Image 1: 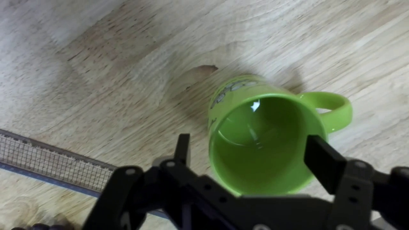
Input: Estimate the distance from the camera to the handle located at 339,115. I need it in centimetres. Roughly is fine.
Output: 19 cm
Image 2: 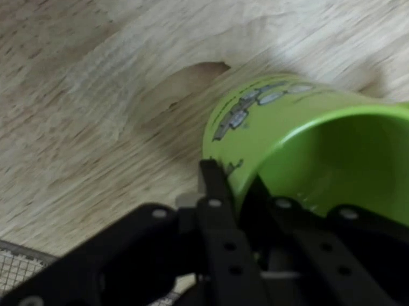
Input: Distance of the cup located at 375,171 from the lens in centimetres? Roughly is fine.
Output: 20 cm
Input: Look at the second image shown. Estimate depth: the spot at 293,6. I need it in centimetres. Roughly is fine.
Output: 21 cm
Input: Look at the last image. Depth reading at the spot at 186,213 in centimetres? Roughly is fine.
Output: 13 cm
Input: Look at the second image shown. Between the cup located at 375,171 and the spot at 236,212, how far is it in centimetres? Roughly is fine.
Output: 9 cm
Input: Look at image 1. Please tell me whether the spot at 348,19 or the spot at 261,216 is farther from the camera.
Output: The spot at 348,19
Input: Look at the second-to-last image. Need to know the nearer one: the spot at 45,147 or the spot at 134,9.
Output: The spot at 134,9
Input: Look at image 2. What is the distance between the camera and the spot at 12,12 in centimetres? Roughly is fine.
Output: 20 cm
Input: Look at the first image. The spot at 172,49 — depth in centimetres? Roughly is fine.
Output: 24 cm
